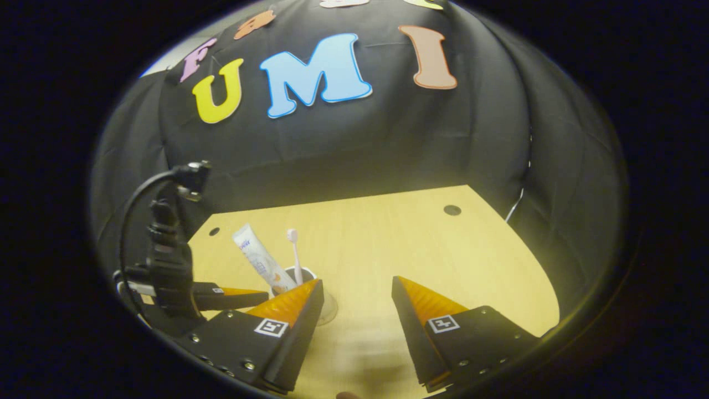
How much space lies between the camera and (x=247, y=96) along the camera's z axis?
44.5 centimetres

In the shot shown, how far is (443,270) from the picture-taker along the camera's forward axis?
296mm

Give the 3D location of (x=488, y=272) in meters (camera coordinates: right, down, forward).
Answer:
(0.262, 0.153, 0.253)

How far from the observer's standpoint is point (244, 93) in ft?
1.437

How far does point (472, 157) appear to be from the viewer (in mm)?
463

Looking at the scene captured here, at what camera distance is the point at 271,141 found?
0.538 meters

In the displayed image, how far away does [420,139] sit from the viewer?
47.3 cm

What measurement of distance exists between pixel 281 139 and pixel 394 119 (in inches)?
14.61

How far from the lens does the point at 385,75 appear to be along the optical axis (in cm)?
37.0

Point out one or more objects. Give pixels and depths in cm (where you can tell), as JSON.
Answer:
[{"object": "table", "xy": [388, 244], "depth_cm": 39.6}, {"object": "cup", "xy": [304, 274]}]

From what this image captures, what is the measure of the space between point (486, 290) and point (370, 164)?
1.617 ft

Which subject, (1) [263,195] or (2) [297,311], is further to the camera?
(1) [263,195]

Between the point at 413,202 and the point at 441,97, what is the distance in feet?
1.231

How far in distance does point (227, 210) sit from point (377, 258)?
0.735 meters

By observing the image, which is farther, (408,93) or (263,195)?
(263,195)

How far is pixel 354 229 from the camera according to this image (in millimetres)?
469

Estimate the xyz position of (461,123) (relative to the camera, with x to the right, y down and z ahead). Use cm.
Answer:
(31.6, -27.4, 41.3)
